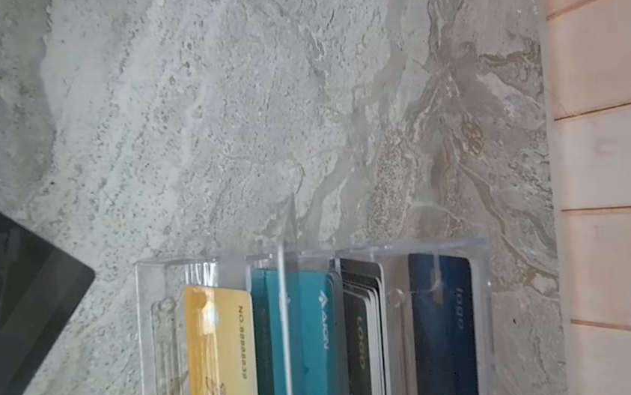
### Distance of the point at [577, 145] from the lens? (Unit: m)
0.380 m

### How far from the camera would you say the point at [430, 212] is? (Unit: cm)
29.5 cm

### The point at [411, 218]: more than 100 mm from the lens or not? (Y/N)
Y

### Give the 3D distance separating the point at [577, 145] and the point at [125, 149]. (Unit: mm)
320 mm

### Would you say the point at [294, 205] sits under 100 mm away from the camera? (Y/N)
N

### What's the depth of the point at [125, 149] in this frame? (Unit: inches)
8.4 in

